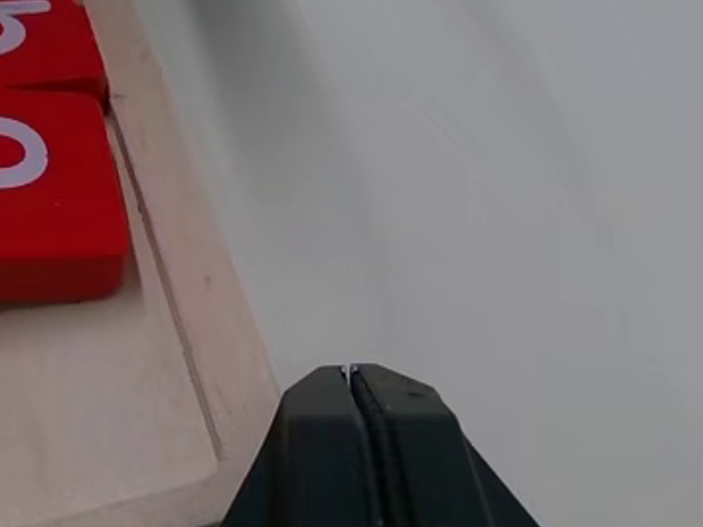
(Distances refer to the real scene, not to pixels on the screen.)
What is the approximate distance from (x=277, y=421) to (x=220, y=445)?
0.085 feet

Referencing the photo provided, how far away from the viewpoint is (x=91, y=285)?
10.7 cm

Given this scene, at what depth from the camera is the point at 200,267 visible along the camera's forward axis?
0.12 metres

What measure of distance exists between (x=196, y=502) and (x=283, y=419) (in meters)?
0.03

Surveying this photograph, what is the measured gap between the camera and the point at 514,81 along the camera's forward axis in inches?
6.87

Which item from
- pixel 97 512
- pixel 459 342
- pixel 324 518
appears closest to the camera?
pixel 324 518

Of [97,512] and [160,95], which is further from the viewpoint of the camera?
[160,95]

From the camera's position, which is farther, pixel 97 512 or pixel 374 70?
pixel 374 70

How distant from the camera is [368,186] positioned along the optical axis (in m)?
0.15

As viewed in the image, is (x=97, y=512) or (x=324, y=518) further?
(x=97, y=512)

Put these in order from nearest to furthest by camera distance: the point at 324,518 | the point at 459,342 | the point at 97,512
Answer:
1. the point at 324,518
2. the point at 97,512
3. the point at 459,342

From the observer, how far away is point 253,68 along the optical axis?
0.16 m

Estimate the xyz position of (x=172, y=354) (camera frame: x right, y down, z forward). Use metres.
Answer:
(-0.025, 0.013, 0.108)

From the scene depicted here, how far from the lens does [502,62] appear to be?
0.18m

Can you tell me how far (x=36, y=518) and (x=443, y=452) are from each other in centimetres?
5.3

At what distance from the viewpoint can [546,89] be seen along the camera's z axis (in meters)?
0.17

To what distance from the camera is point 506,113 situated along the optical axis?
0.549 feet

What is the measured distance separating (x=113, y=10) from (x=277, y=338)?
0.07 meters

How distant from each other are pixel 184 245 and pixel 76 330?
2.2 cm

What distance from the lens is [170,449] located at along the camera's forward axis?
100 millimetres

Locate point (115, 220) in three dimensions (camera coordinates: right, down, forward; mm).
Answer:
(-33, -6, 107)

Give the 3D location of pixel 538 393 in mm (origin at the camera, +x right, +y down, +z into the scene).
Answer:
(30, 21, 126)

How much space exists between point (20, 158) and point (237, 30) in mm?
68
